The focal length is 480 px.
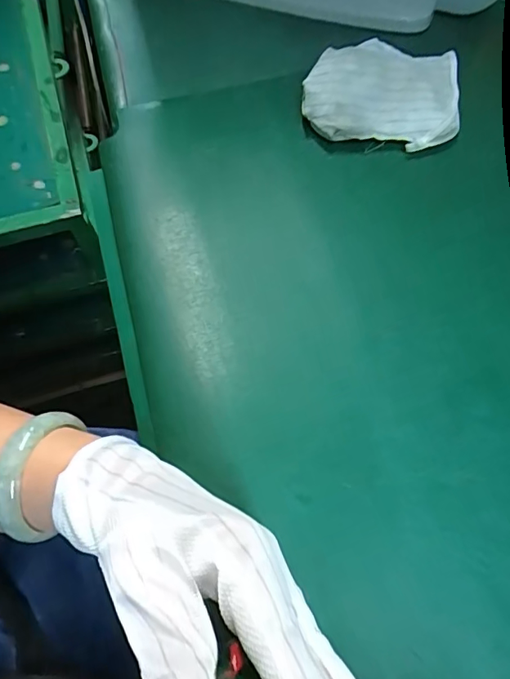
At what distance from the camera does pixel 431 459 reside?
0.925 feet

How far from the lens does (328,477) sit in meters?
0.278

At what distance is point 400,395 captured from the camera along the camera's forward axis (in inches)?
11.73

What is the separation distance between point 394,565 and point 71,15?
2.941 ft

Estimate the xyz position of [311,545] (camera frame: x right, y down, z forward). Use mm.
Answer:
(32, 115, 266)

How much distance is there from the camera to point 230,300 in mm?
323

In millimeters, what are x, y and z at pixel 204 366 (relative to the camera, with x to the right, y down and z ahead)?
(-32, 17, 304)

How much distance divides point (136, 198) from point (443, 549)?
0.308 meters

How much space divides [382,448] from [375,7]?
16.20 inches

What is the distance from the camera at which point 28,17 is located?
621 mm

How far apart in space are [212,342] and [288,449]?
84 mm

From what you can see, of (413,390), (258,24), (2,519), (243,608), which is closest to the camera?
(243,608)

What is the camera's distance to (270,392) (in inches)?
11.72

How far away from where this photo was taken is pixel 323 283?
0.329 meters

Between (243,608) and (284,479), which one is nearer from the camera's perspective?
(243,608)

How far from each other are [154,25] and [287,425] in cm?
40.5

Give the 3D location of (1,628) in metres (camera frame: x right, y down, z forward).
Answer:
(-0.159, 0.182, 0.300)

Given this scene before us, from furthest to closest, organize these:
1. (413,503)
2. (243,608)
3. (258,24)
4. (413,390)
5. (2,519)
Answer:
(258,24), (413,390), (413,503), (2,519), (243,608)

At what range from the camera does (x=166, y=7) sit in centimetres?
46.5

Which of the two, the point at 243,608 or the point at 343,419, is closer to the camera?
the point at 243,608

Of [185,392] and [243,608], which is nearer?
[243,608]

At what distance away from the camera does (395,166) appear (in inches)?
14.70

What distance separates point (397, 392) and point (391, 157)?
0.636 feet
